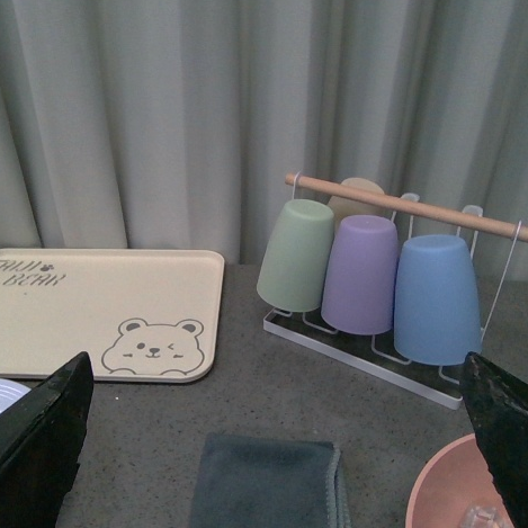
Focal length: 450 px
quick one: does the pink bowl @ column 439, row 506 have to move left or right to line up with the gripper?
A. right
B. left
B
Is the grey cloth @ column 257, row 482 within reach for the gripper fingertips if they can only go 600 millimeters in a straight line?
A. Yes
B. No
A
